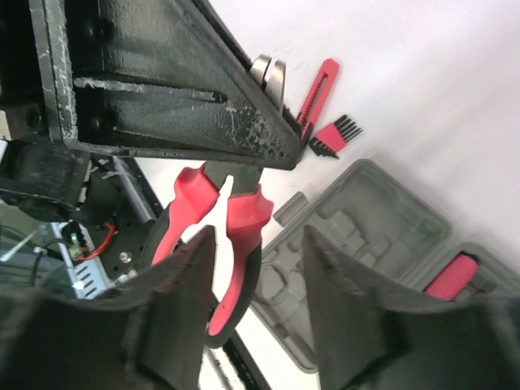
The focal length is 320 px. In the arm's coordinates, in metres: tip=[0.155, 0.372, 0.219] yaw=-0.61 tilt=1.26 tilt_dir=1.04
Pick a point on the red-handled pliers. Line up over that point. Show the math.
Red-handled pliers: pixel (197, 187)
Going straight down, the gripper lands at: (258, 230)
Offset right in the picture: about -0.022 m
Offset up in the picture: about 0.016 m
Picture right, in the arm's axes = (cos(yaw), sin(yaw)) = (cos(-0.61), sin(-0.61)) = (0.820, -0.573)
Picture up, in the arm's axes = (-sin(yaw), cos(yaw)) = (0.573, 0.820)
Move = offset right * picture right + offset up * picture up = -0.022 * (0.820, -0.573) + 0.016 * (0.573, 0.820) = (-0.009, 0.026) m
Target = tip + move = (0.155, 0.372) + (-0.009, 0.026) = (0.146, 0.398) m
Length of the move = sqrt((-0.009)^2 + 0.026^2) = 0.028 m
Lined up before moving (within 0.02 m)? 0.028 >= 0.02, so no
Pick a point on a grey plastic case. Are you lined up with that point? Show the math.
Grey plastic case: pixel (372, 218)
Going straight down, the gripper lands at: (258, 230)
Offset right in the picture: about 0.072 m
Offset up in the picture: about 0.059 m
Picture right, in the arm's axes = (cos(yaw), sin(yaw)) = (cos(-0.61), sin(-0.61)) = (0.820, -0.573)
Picture up, in the arm's axes = (-sin(yaw), cos(yaw)) = (0.573, 0.820)
Move = offset right * picture right + offset up * picture up = 0.072 * (0.820, -0.573) + 0.059 * (0.573, 0.820) = (0.093, 0.007) m
Target = tip + move = (0.155, 0.372) + (0.093, 0.007) = (0.248, 0.379) m
Length of the move = sqrt(0.093^2 + 0.007^2) = 0.093 m
Lined up (within 0.02 m)? 0.093 >= 0.02, so no
